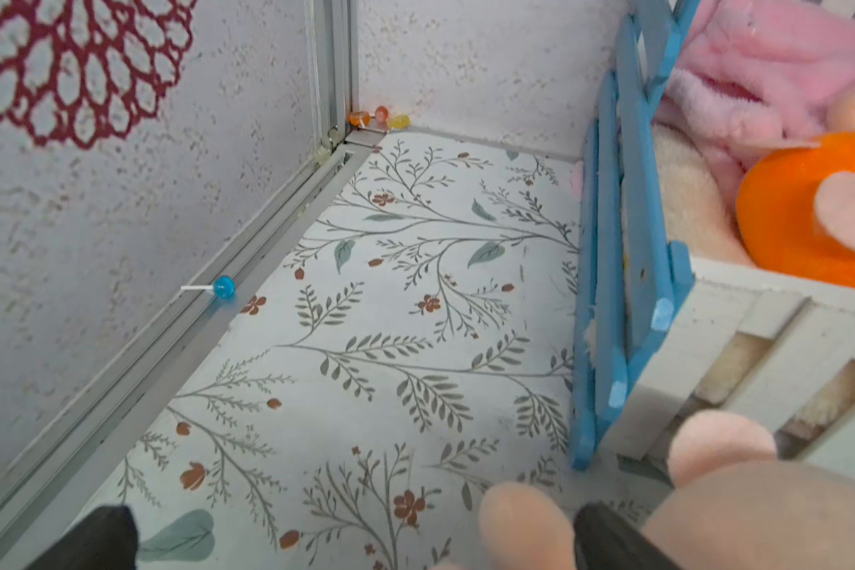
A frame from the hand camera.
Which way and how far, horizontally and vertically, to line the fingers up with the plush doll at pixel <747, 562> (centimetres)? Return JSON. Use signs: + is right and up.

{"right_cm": 8.2, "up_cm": -1.2}

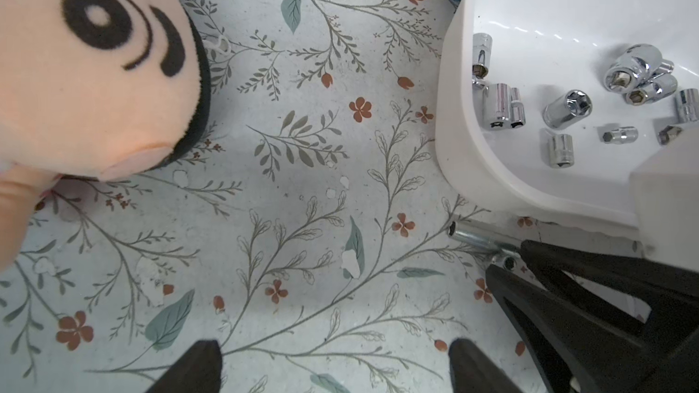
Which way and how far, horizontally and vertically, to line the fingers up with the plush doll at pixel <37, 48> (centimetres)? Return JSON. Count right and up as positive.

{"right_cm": -10.0, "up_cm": 7.8}

